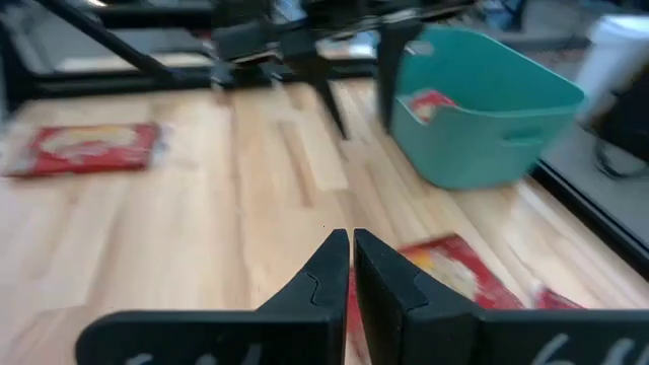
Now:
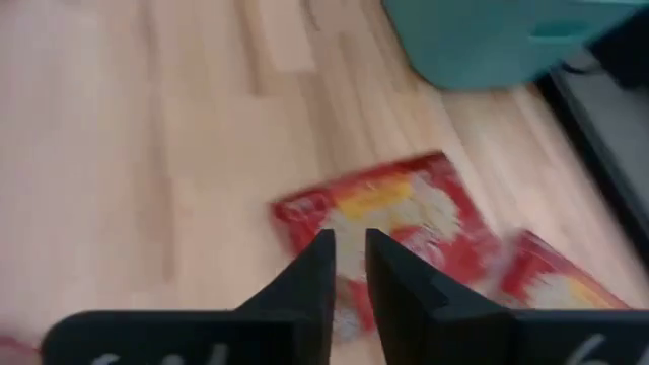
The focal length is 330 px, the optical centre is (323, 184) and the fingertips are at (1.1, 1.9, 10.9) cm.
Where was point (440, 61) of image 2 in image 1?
[443, 168]
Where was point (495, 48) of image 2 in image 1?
[477, 153]
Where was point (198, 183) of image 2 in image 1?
[266, 267]
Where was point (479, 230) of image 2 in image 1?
[496, 290]
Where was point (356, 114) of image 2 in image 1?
[381, 213]
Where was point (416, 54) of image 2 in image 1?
[424, 167]
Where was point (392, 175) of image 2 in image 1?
[413, 252]
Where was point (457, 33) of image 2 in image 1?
[445, 147]
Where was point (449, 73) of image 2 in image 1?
[452, 176]
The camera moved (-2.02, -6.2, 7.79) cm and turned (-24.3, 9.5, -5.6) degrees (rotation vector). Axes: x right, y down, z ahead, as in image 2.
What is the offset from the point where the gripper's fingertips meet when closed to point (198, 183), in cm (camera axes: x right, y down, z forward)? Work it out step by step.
In image 1: (266, 267)
Lens distortion: small
Corrected for the turn = (266, 267) rotated by (24.3, -9.5, 5.6) degrees = (207, 116)
Disparity in y = 116 - 183 = -67 px
Pixels from centre = 116 - 184 = -68 px
Depth = (focal length * move down - pixels from centre * move ahead) / disparity = (330 * (-6.2) - (-68) * 7.79) / (-67) = (-2046 - (-529.72)) / (-67) = -1516.28 / (-67) = 22.6 cm
Right of the camera = (x - centre x) * depth / focal length = (198 - 323) * 22.6 / 330 = -8.6 cm
Down from the camera = (y - centre y) * depth / focal length = (183 - 184) * 22.6 / 330 = -0.1 cm
Offset = (right, down, depth) - fingertips = (-8.6, -0.1, 22.6) - (1.1, 1.9, 10.9) = (-9.7, -2.0, 11.7) cm
Between the fingers? no
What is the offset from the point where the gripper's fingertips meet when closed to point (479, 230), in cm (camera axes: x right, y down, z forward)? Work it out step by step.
In image 1: (496, 290)
Lens distortion: small
Corrected for the turn = (496, 290) rotated by (24.3, -9.5, 5.6) degrees = (421, 156)
Disparity in y = 156 - 230 = -74 px
Pixels from centre = 156 - 184 = -28 px
Depth = (focal length * move down - pixels from centre * move ahead) / disparity = (330 * (-6.2) - (-28) * 7.79) / (-74) = (-2046 - (-218.12)) / (-74) = -1827.88 / (-74) = 24.7 cm
Right of the camera = (x - centre x) * depth / focal length = (479 - 323) * 24.7 / 330 = 11.7 cm
Down from the camera = (y - centre y) * depth / focal length = (230 - 184) * 24.7 / 330 = 3.4 cm
Offset = (right, down, depth) - fingertips = (11.7, 3.4, 24.7) - (1.1, 1.9, 10.9) = (10.6, 1.5, 13.8) cm
Between the fingers? no
